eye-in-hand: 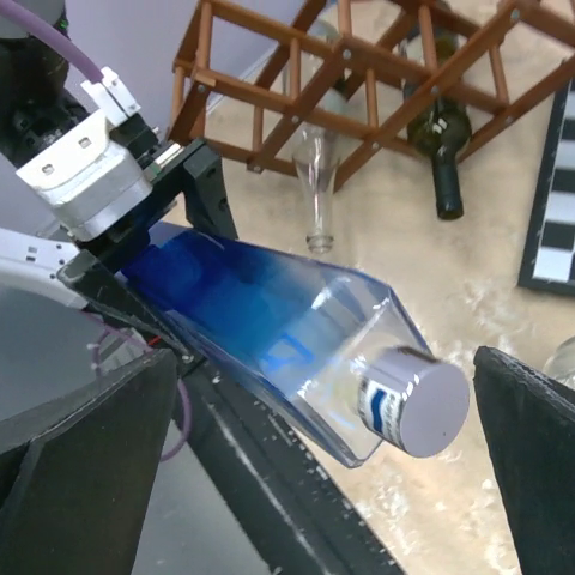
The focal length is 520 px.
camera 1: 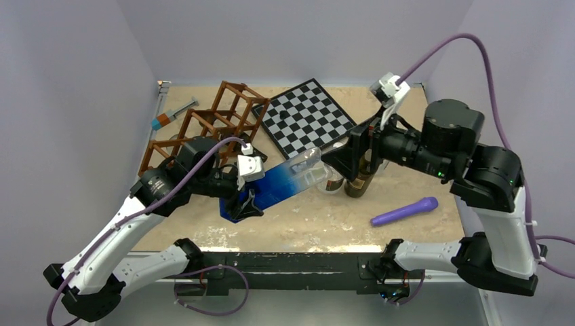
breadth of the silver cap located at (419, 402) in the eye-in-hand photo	4.3 centimeters.
